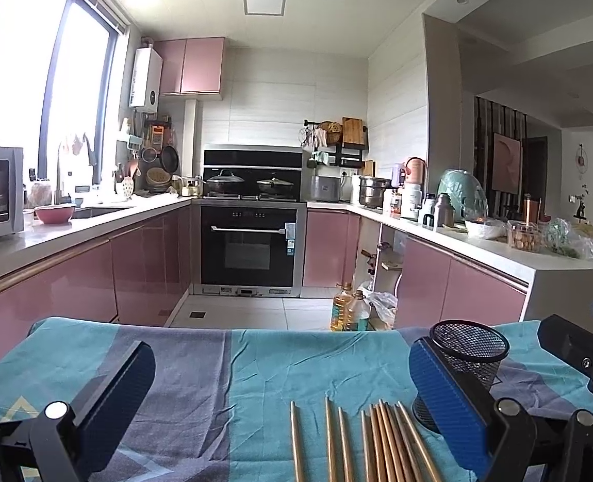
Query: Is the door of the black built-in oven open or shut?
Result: The oven door is shut.
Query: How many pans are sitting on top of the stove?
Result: There are two pans on the stove.
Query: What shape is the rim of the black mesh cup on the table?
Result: Round
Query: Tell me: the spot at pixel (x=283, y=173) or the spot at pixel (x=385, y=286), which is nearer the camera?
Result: the spot at pixel (x=385, y=286)
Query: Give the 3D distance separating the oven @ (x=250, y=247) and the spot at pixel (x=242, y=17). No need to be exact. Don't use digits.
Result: one hundred eighty-nine centimetres
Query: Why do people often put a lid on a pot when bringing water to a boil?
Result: To trap heat so it boils faster
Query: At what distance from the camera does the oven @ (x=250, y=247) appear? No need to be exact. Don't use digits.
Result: two hundred forty-seven centimetres
